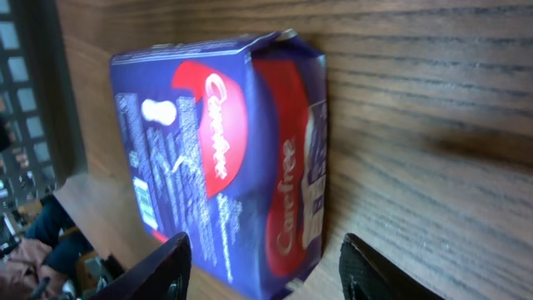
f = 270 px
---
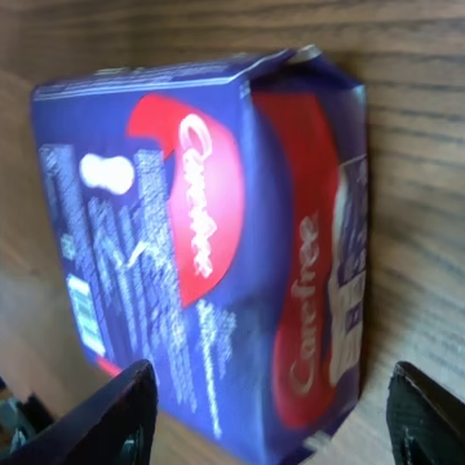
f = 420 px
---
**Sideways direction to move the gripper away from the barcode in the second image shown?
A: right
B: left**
A

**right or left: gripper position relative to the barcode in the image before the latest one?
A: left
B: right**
B

